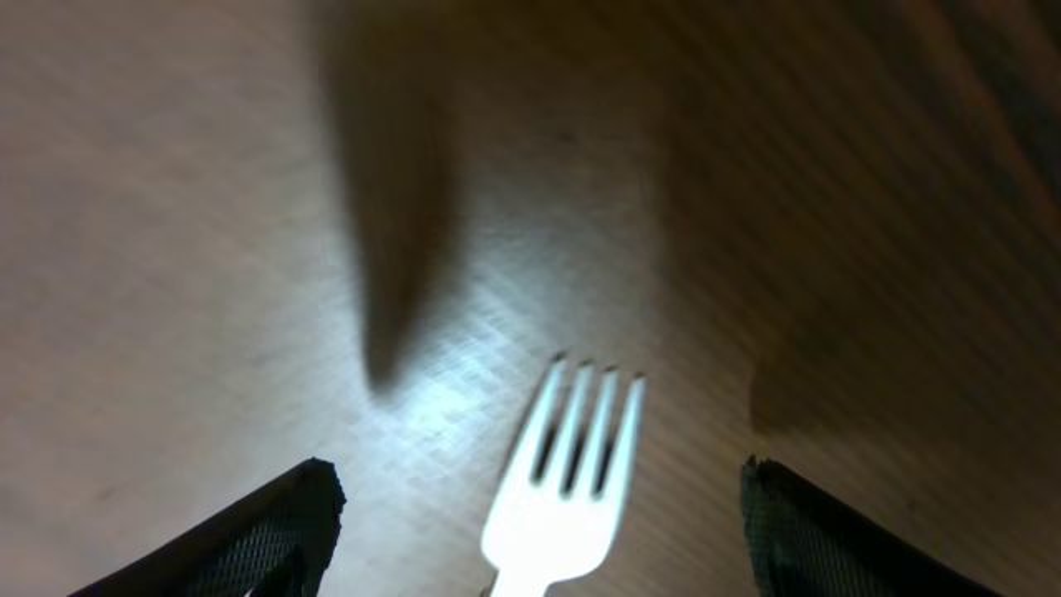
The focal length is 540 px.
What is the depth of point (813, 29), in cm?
7.6
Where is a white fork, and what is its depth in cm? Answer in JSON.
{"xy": [551, 529], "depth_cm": 11.3}
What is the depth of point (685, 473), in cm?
11.6
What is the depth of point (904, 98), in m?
0.079
